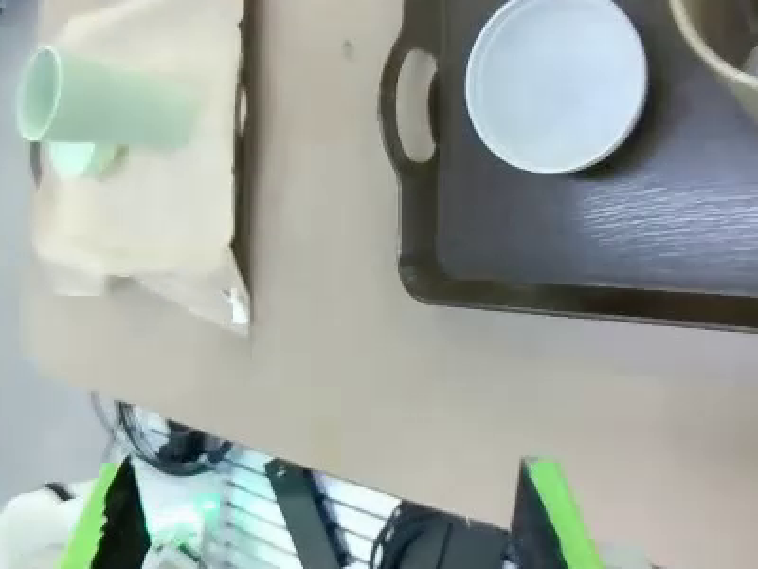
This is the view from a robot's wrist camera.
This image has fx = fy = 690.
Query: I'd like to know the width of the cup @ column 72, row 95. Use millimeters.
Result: About 74 millimeters.
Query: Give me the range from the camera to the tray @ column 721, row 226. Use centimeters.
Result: About 35.8 centimeters.
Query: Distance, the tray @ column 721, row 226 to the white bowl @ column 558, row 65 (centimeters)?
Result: About 14.3 centimeters.
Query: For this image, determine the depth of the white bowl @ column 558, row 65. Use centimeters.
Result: About 40.4 centimeters.
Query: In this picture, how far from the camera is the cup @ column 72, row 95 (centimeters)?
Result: About 54.1 centimeters.
